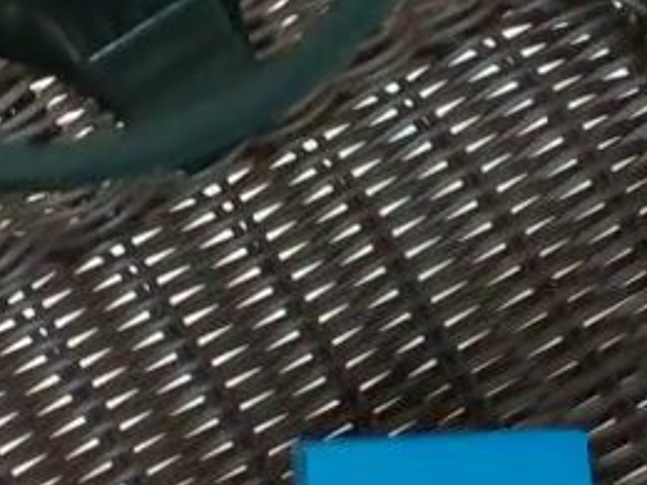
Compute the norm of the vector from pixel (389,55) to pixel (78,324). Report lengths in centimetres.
~11.6cm
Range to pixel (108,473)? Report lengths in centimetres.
~39.3cm
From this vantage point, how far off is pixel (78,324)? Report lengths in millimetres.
~409mm
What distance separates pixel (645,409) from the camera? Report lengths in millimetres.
~404mm
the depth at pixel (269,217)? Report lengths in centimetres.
~42.3cm
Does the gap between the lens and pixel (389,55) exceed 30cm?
Yes
